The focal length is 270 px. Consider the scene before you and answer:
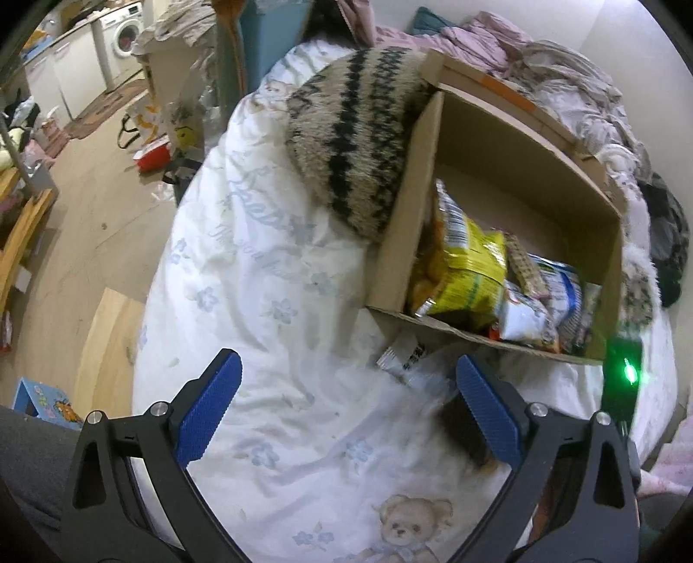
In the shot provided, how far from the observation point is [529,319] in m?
0.179

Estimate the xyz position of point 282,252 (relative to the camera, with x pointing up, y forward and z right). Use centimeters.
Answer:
(2.4, 24.5, -6.2)

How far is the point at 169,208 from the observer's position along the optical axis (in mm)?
760

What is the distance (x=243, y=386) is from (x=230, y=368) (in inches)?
4.53

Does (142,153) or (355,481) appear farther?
(142,153)

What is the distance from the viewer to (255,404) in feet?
0.607

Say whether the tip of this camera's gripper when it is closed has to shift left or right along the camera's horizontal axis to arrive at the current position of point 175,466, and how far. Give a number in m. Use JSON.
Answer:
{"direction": "left", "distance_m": 0.040}

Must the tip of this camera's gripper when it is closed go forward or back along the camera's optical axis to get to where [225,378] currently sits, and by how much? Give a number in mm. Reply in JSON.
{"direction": "back", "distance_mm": 43}

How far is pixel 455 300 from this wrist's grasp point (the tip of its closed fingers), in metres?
0.074

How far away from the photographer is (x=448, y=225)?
15.5cm

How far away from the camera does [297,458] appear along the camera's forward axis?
171 millimetres

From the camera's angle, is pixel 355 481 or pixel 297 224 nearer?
pixel 355 481

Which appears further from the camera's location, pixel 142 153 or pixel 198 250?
pixel 142 153

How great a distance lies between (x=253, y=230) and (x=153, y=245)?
2.362ft

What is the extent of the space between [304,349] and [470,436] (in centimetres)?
17.8

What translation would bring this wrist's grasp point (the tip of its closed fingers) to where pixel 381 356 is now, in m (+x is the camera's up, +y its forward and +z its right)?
(-0.032, 0.090, 0.028)

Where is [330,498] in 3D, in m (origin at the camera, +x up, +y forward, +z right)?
(-0.175, 0.158, -0.014)

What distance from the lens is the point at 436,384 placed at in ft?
0.712

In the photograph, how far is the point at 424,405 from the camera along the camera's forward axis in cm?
21.0

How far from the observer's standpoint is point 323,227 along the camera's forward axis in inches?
10.52

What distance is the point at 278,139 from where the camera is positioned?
0.314m

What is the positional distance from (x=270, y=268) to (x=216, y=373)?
159 mm

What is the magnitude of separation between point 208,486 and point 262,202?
0.276 m

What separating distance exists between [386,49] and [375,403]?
432mm

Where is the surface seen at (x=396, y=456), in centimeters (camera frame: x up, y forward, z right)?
(-15.0, 18.5, 4.1)

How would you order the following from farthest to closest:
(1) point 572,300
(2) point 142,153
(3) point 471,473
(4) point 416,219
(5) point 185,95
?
(2) point 142,153, (5) point 185,95, (1) point 572,300, (3) point 471,473, (4) point 416,219

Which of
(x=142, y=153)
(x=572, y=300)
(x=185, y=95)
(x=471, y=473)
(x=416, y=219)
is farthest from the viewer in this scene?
(x=142, y=153)
